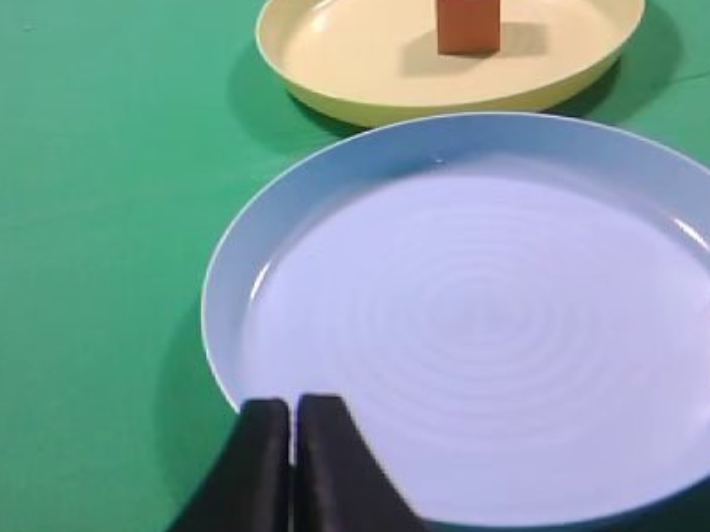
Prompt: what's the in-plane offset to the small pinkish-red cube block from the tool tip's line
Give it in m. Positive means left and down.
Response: -0.093, -0.018

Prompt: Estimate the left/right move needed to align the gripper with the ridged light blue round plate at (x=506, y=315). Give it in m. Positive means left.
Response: -0.078

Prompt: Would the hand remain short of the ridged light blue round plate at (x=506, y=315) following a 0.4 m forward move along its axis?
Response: Nope.

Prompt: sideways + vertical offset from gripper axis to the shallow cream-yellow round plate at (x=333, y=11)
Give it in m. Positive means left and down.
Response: -0.027, -0.008

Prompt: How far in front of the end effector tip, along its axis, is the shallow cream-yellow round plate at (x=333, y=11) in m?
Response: 0.426

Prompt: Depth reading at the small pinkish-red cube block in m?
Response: 0.450

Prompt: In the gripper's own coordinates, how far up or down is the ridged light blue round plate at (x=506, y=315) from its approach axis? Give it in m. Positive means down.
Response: 0.070

